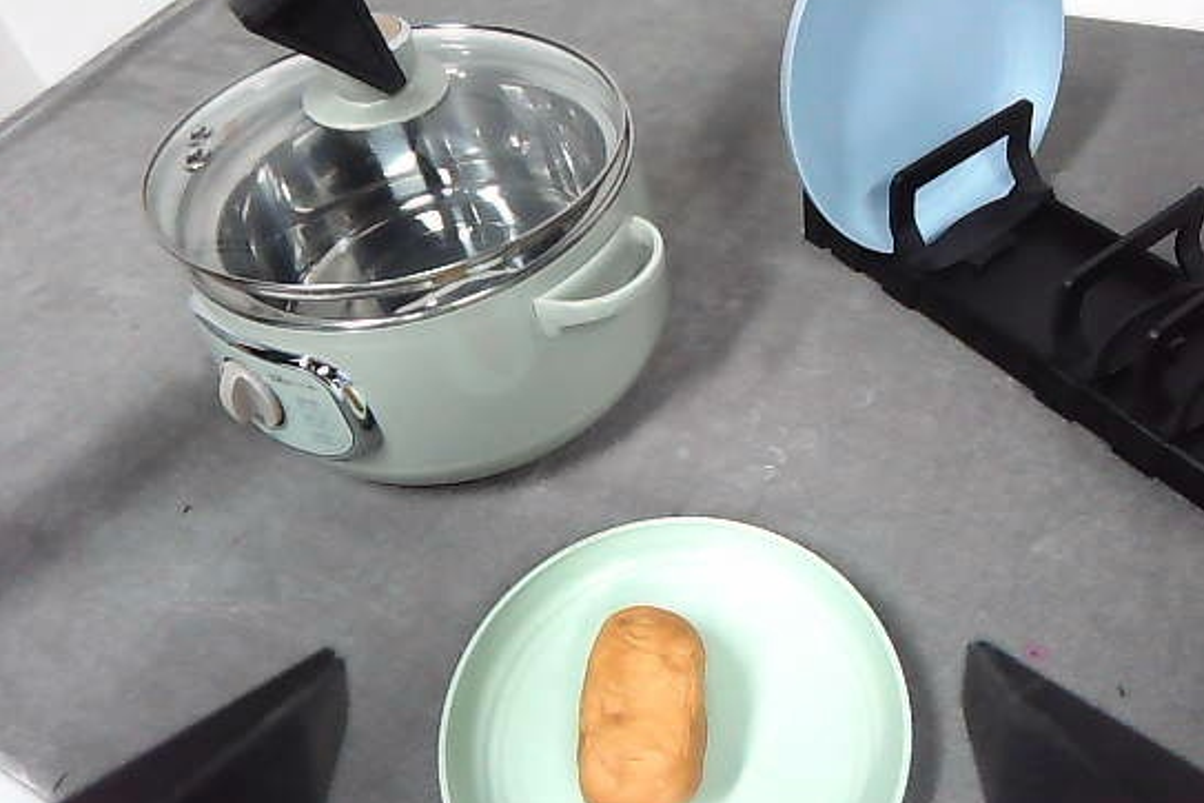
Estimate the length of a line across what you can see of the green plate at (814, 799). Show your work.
Real size: about 19.9 cm
Opposite edges: (440, 745), (912, 745)
Size in the image = 912 - 440 = 472 px
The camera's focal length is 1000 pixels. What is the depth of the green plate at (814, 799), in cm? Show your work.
Depth = focal length * real size / size in the image = 1000 * 19.9 / 472 = 42.2 cm
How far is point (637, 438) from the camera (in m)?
0.56
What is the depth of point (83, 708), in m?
0.49
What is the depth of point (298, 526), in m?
0.55
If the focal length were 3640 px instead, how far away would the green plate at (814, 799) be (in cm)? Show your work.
Depth = focal length * real size / size in the image = 3640 * 19.9 / 472 = 153.5 cm
